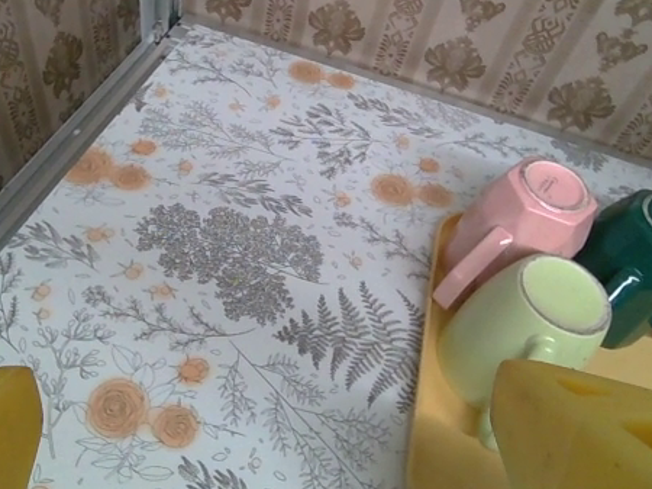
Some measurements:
1. To put the green mug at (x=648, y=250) where the yellow tray at (x=455, y=475) is, should it go right or left in the photo?
[A] right
[B] left
B
2. In the image, should the green mug move up or down to reach the yellow tray at (x=455, y=475)?
[A] up
[B] down
B
